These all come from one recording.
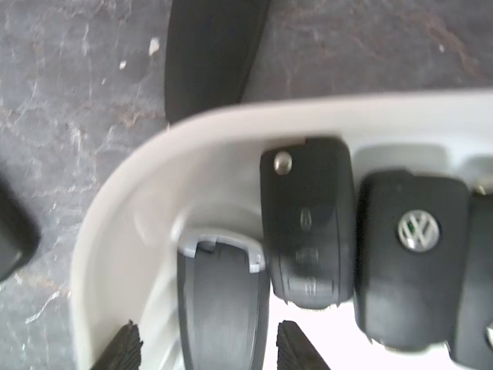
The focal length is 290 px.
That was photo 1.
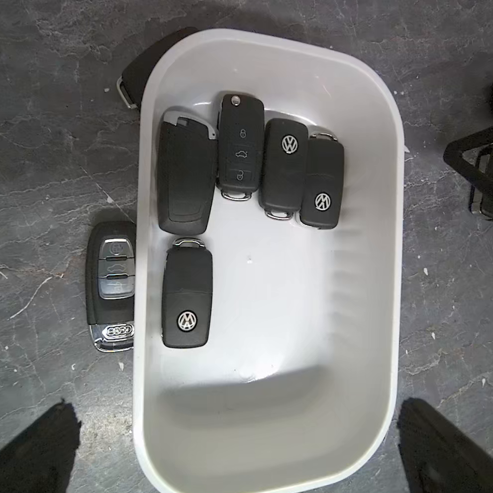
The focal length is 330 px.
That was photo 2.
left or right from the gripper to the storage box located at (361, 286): right
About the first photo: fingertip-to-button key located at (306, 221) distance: 52 millimeters
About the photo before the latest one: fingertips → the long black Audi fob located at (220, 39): 97 millimeters
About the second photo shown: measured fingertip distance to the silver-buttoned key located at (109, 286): 145 millimeters
